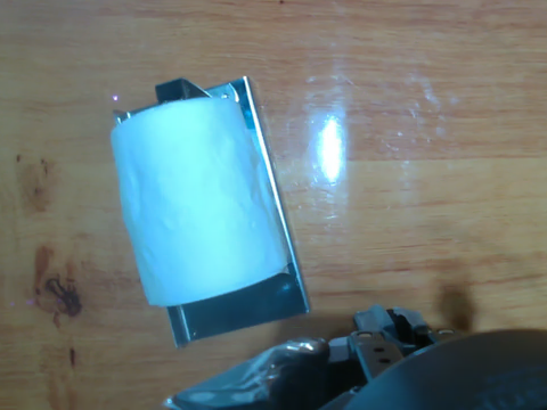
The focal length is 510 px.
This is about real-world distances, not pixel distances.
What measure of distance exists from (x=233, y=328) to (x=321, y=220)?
10.5 cm

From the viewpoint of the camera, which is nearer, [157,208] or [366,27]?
[157,208]

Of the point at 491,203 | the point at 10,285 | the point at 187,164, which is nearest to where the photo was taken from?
the point at 187,164

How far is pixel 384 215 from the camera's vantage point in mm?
387

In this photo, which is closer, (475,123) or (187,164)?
(187,164)

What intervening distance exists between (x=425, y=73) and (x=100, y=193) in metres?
0.264

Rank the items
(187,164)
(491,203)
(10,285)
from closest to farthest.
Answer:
(187,164) → (491,203) → (10,285)

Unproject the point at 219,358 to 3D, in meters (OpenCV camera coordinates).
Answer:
(-0.041, 0.116, 0.392)

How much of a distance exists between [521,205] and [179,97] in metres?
0.259

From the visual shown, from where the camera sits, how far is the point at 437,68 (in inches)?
15.24

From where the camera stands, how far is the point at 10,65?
411 millimetres

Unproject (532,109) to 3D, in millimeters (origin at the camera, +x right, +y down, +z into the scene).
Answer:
(195, -71, 381)

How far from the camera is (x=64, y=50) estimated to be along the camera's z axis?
16.09 inches

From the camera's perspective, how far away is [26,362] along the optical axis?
0.402 m

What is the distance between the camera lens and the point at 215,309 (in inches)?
15.37

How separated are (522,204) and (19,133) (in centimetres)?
38.6

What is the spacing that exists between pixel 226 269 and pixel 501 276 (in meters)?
0.220

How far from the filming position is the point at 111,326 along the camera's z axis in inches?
15.70

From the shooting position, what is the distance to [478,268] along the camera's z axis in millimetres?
380

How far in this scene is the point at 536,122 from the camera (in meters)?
0.380

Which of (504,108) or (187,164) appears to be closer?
(187,164)

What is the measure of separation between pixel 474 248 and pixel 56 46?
1.165 feet

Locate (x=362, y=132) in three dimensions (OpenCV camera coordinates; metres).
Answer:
(0.068, -0.055, 0.390)
